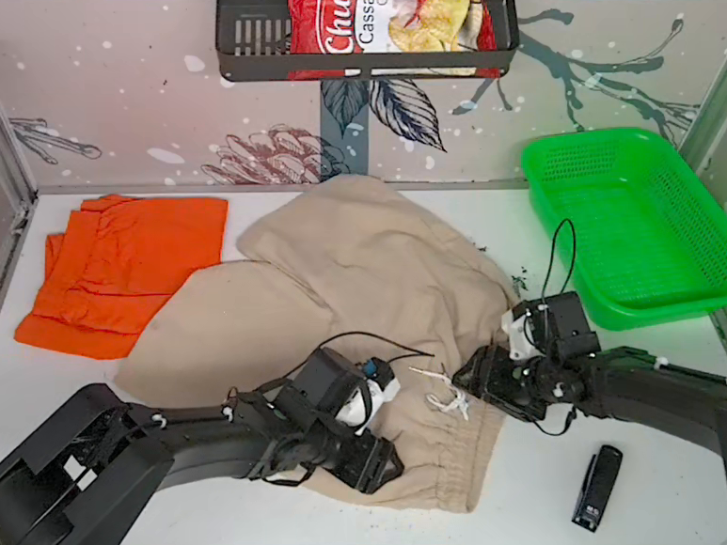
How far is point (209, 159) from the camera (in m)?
1.24
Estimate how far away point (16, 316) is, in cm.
106.6
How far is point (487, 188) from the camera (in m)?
1.27
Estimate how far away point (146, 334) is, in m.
0.99
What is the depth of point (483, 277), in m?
1.07
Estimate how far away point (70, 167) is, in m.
1.24
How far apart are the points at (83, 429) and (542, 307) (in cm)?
52.5
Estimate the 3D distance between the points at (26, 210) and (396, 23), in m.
0.78
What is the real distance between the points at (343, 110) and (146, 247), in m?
0.41
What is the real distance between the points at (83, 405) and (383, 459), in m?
0.41
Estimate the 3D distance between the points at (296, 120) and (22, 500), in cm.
82.0
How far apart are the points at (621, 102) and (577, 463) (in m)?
0.61
